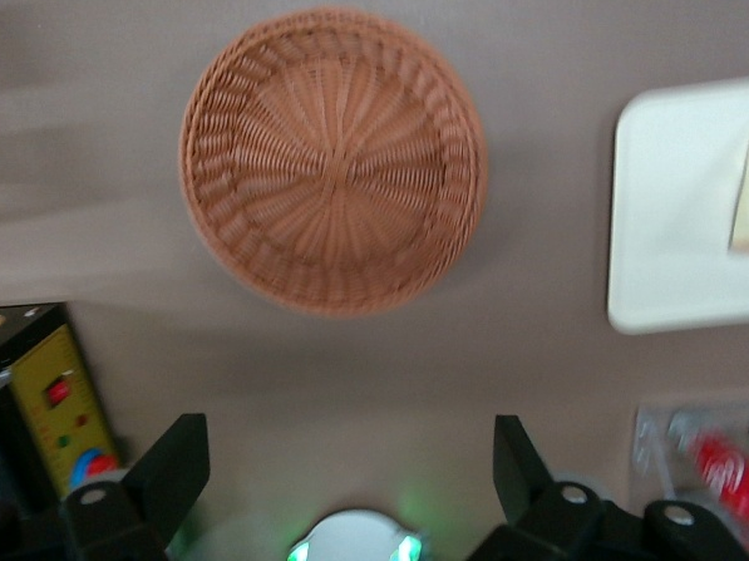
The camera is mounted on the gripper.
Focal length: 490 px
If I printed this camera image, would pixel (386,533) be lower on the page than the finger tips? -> Yes.
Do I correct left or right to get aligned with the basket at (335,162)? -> Left, that's it.
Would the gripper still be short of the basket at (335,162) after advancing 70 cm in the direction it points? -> no
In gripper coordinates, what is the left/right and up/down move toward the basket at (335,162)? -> It's 4.3 cm left and 10.1 cm up in the gripper's frame.
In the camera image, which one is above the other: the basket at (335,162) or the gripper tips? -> The basket at (335,162) appears above the gripper tips in the camera image.
